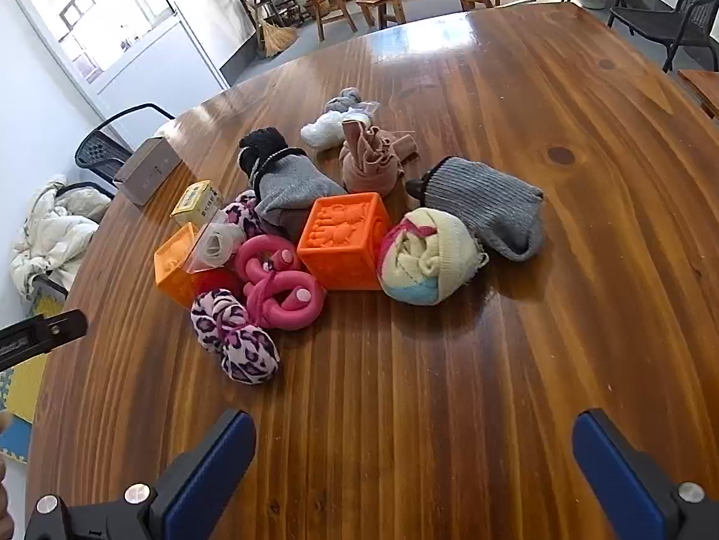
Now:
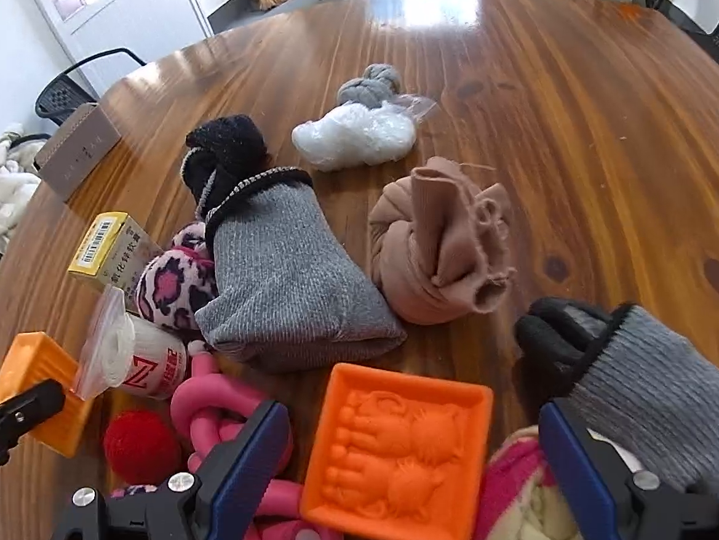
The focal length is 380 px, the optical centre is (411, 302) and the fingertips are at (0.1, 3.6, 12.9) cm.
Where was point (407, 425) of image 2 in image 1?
[344, 212]
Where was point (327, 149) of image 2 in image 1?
[320, 137]
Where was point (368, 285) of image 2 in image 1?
[337, 185]
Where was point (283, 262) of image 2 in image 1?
[295, 180]
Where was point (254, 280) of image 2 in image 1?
[282, 188]
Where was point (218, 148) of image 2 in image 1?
[259, 145]
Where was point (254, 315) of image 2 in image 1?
[284, 197]
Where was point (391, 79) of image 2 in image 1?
[354, 95]
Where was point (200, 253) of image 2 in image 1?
[249, 204]
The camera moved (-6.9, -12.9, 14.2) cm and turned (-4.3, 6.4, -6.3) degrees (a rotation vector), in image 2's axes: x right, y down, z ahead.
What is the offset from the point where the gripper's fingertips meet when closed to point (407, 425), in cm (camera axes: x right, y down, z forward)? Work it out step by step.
In image 1: (344, 212)
Lens distortion: small
Corrected for the turn = (344, 212) rotated by (4.3, -6.4, 6.3) degrees = (310, 169)
Disparity in y = 169 − 425 = -256 px
Pixels from centre = 169 − 302 = -133 px
Depth = (focal length × move down − pixels from centre × move ahead) / disparity = (380 × (-12.9) − (-133) × 14.2) / (-256) = (-4902 − (-1888.6)) / (-256) = -3013.4 / (-256) = 11.8 cm
Right of the camera ≈ -0.1 cm
Down from the camera ≈ 4.0 cm
Offset = (right, down, depth) − fingertips = (-0.1, 4.0, 11.8) − (0.1, 3.6, 12.9) = (-0.2, 0.4, -1.1) cm
Would the fingertips close on that exact spot? yes
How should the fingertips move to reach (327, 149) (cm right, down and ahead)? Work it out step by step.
In image 1: (320, 137)
Lens distortion: too large to triangulate
Estimated depth ≈ 21.3 cm
Right of the camera ≈ -5.1 cm
Down from the camera ≈ -9.2 cm
Offset = (right, down, depth) − fingertips = (-5.1, -9.2, 21.3) − (0.1, 3.6, 12.9) = (-5.2, -12.8, 8.4) cm
Would the fingertips close on that exact spot? no
